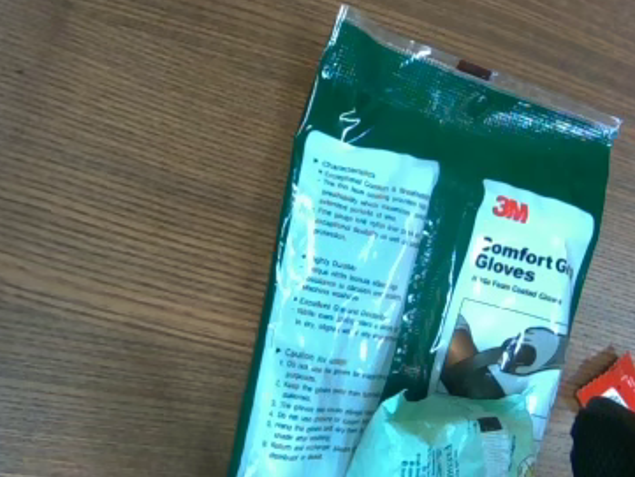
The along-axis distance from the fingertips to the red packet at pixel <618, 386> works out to 12.3 cm.
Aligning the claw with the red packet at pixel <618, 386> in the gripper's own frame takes 14.9 cm right and 9.8 cm down.
